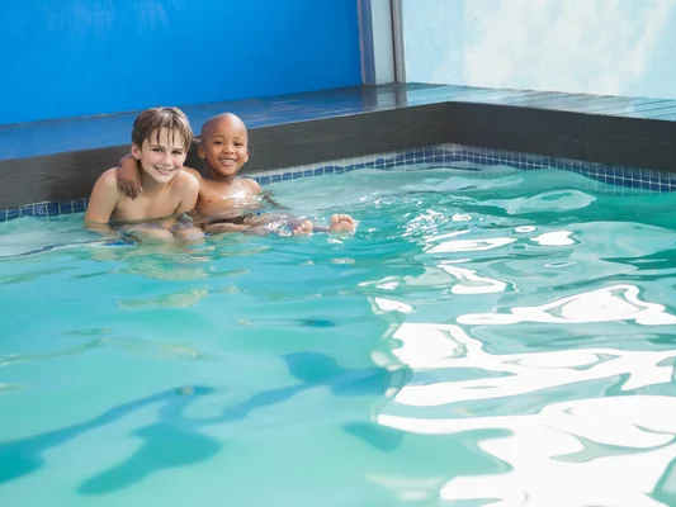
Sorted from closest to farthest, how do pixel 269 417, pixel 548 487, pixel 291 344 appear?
pixel 548 487 < pixel 269 417 < pixel 291 344

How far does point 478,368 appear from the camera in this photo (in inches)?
106

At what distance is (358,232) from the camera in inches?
173

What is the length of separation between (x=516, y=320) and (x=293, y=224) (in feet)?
5.02

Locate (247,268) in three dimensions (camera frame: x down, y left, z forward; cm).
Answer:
(6, 35, 392)

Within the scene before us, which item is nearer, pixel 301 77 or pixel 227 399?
pixel 227 399

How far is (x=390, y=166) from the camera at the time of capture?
20.5 ft

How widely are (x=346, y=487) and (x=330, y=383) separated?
0.58 metres

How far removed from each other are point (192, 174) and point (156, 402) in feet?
7.69

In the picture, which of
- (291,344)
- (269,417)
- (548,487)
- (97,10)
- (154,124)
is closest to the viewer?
(548,487)

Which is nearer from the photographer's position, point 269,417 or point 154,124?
point 269,417

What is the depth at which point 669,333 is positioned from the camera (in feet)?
9.26

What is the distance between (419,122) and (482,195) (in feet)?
4.66

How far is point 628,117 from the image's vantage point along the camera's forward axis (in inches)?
197

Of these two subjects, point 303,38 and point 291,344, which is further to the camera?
point 303,38

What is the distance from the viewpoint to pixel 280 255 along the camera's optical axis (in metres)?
4.08

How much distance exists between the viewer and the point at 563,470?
6.89 feet

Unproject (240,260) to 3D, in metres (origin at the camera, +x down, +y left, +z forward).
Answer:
(0.03, 0.39, 4.04)

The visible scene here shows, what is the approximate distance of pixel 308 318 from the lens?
3224mm

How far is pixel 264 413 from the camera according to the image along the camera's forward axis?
2510 millimetres

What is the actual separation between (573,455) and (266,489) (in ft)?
2.18

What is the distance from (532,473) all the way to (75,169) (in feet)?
12.6

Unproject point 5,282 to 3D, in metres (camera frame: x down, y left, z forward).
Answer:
(0.11, 1.32, 3.99)
